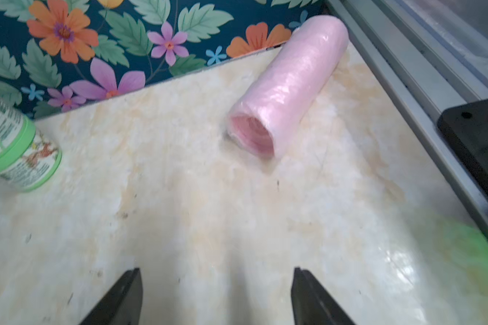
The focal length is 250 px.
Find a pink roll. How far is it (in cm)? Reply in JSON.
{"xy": [265, 116], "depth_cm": 19.2}
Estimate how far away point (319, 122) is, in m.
0.24
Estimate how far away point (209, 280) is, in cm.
18.1
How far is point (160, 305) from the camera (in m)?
0.18
